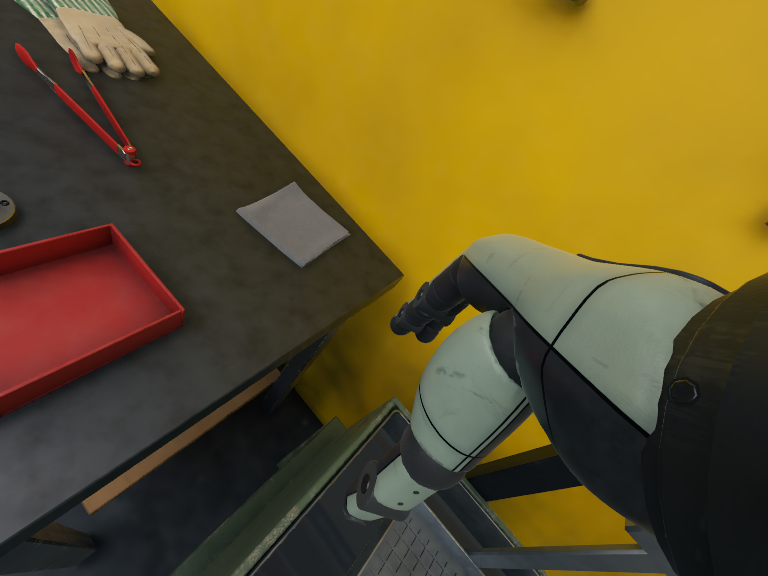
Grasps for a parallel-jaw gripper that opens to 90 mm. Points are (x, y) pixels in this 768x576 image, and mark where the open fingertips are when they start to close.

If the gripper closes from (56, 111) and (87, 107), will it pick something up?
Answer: Yes

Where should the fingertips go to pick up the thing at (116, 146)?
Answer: [[76, 130], [88, 109]]

